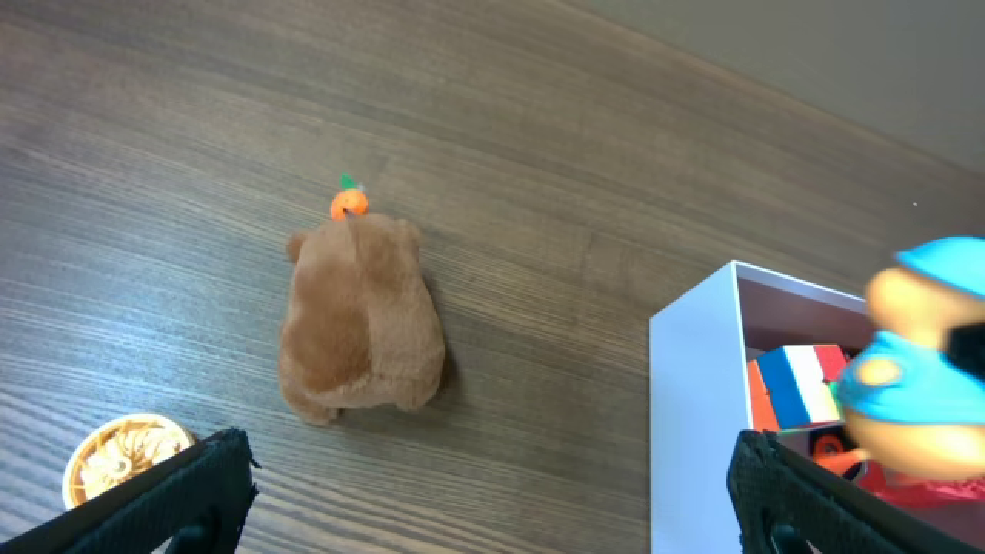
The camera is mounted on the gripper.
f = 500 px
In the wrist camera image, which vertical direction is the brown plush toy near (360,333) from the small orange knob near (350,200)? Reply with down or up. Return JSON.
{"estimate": "down"}

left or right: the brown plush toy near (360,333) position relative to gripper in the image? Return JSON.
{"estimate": "left"}

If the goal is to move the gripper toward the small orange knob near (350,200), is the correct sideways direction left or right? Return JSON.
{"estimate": "left"}

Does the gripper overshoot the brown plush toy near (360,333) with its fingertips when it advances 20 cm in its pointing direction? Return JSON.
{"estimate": true}

